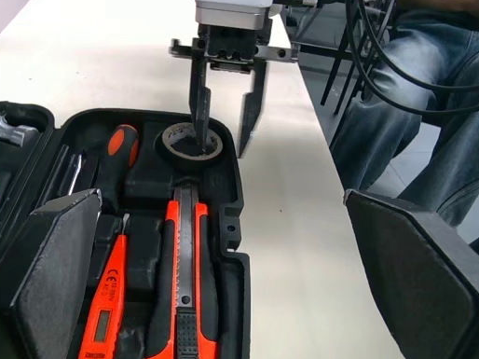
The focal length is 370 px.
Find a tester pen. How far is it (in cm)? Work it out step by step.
Location: (106, 305)
Edge pixels: (90, 308), (121, 316)
Apparent size = sqrt((121 - 90)^2 + (316 - 308)^2) = 32 px
True size ≈ 1.7 cm
Depth = focal length * true size / apparent size = 370 * 1.7 / 32 = 19.7 cm
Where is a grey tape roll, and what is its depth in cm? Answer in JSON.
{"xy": [177, 141], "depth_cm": 30.5}
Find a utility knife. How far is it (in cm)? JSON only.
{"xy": [186, 277], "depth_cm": 21.6}
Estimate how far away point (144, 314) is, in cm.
20.3
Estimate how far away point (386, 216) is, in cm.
8.2
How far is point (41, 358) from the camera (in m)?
0.07
